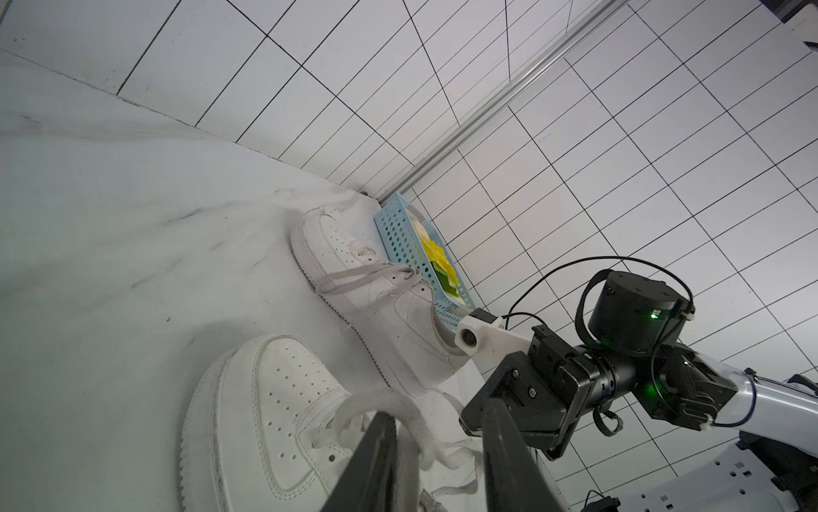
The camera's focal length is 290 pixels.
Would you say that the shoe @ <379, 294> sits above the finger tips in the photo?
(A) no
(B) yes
B
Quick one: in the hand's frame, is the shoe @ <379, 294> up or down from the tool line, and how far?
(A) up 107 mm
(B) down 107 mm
B
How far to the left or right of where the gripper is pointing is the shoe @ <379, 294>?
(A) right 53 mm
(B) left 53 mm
B
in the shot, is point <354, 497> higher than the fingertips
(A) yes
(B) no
B
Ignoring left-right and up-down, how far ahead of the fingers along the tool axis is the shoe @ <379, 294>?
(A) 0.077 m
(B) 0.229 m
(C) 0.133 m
B
